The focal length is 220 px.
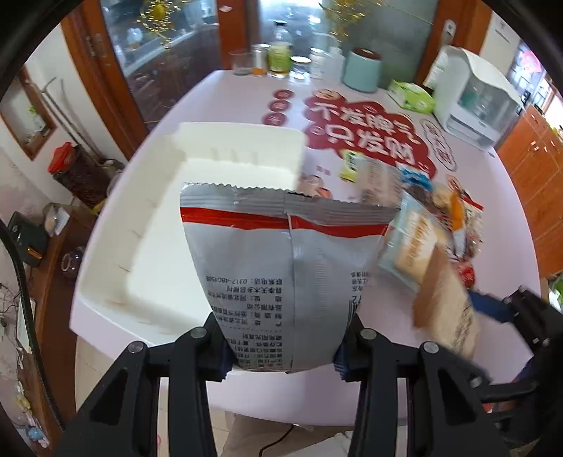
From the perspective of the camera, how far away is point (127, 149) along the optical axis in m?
0.983

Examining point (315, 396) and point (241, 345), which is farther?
point (315, 396)

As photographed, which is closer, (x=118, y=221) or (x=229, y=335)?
(x=229, y=335)

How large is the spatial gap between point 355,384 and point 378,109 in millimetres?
632

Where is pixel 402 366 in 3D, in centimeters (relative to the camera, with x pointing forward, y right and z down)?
(6.3, 4.8, 5.0)

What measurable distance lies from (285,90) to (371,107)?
24.3 cm

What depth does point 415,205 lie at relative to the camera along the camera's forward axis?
295 millimetres

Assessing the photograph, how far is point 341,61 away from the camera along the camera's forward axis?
0.454m

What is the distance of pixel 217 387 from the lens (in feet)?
0.734

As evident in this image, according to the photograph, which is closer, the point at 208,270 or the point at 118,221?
the point at 208,270

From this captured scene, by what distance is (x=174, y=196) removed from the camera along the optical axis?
0.341 m

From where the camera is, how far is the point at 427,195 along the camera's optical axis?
1.085 feet

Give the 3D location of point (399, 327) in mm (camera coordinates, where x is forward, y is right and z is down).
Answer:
(256, 170, 127)

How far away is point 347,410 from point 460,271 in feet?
0.905

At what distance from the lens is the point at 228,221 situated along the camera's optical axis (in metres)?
0.068

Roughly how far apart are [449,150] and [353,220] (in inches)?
24.46

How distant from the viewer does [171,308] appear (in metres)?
0.264
